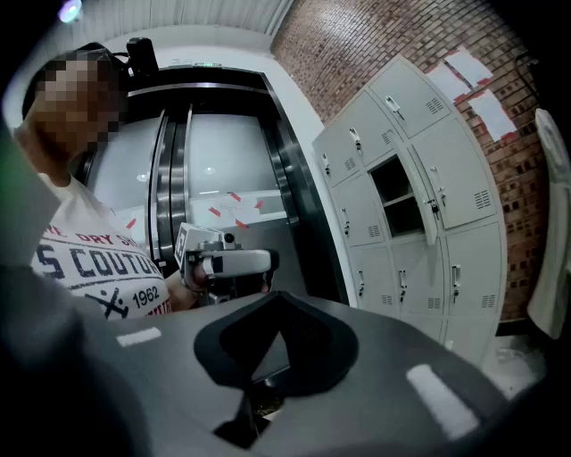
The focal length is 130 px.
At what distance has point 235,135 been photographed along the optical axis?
1.036m

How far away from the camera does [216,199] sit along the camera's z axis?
84.8cm

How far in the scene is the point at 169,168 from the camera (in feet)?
2.441

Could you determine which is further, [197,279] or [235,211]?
[235,211]

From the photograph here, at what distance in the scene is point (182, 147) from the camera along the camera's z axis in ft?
2.659

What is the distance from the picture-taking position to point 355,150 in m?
0.728

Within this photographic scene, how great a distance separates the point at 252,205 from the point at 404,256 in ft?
3.298

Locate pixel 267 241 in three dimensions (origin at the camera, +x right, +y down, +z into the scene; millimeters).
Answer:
(-130, 105, 936)

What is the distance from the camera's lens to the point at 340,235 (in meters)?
0.955

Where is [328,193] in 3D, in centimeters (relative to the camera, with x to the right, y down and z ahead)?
(33.5, -25.9, 100.4)

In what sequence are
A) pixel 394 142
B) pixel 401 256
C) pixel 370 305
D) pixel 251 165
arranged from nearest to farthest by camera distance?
pixel 394 142 < pixel 401 256 < pixel 370 305 < pixel 251 165

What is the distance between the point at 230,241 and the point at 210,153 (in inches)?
40.81

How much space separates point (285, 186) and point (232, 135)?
67.7 cm

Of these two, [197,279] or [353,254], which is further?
[353,254]

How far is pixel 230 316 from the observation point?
0.065 m

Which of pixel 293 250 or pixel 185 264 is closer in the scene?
pixel 185 264

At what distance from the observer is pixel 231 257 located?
140 mm

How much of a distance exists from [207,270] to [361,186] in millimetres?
880

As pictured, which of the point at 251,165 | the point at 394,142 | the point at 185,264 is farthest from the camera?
the point at 251,165

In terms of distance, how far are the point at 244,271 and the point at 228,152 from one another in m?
1.140

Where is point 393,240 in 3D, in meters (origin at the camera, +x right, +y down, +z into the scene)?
(0.599, 0.078, 0.628)

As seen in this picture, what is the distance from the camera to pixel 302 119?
46.24 inches

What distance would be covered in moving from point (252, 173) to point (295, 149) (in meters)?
0.393
